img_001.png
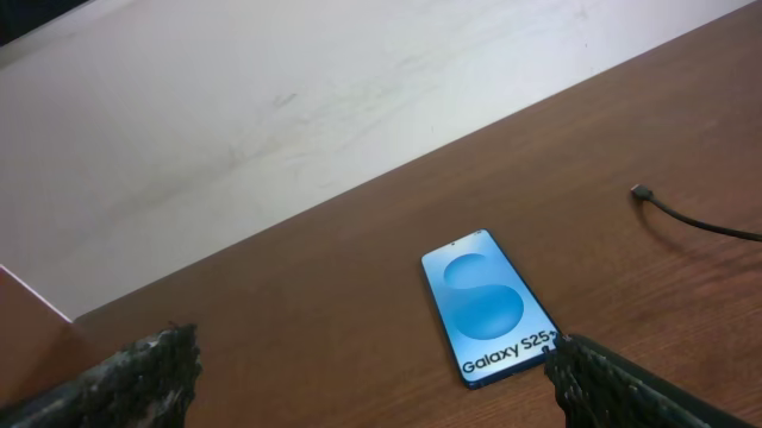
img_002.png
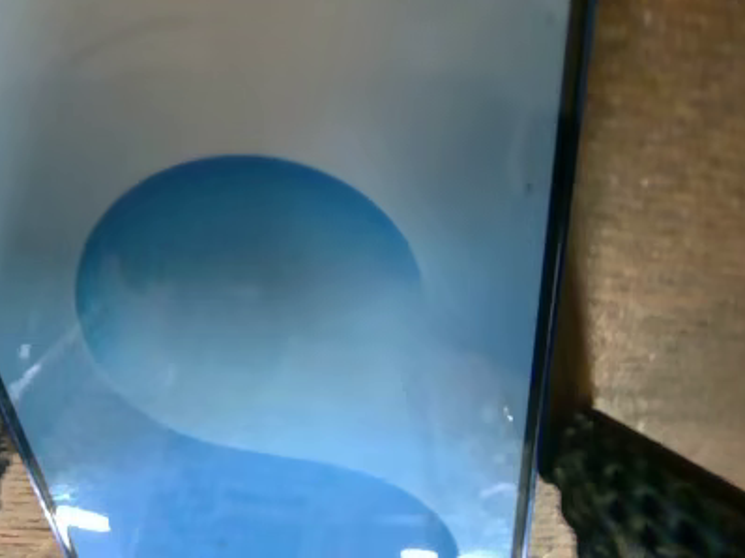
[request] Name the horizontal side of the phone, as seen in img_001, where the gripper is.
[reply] left
